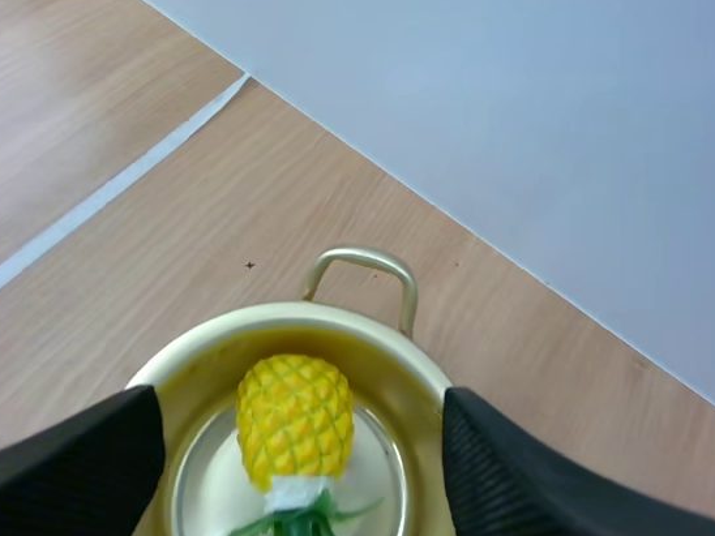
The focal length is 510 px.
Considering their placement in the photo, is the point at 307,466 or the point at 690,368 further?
the point at 690,368

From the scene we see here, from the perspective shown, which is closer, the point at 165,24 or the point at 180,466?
the point at 180,466

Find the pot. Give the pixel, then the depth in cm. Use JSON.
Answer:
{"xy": [359, 321], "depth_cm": 23.2}

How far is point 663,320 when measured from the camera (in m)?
0.301

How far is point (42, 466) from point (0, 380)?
0.249 meters

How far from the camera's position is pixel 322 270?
238 mm

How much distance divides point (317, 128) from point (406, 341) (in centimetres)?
20.2

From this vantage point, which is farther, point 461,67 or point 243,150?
point 243,150

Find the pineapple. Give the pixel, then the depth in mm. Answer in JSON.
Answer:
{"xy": [294, 421], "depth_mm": 223}

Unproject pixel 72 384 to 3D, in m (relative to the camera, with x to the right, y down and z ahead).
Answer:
(-0.157, 0.064, 0.277)

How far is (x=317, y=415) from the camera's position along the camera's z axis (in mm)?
227

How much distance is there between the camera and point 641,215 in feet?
0.916

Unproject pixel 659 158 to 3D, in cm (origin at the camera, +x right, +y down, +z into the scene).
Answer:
(15.6, -5.7, 26.0)

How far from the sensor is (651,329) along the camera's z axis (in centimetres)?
30.9

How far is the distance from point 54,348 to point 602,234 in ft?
1.061

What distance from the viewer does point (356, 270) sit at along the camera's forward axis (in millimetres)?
326

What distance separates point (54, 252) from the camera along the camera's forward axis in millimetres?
308

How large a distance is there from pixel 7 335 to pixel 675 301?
384 mm

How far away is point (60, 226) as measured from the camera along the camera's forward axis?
12.44 inches
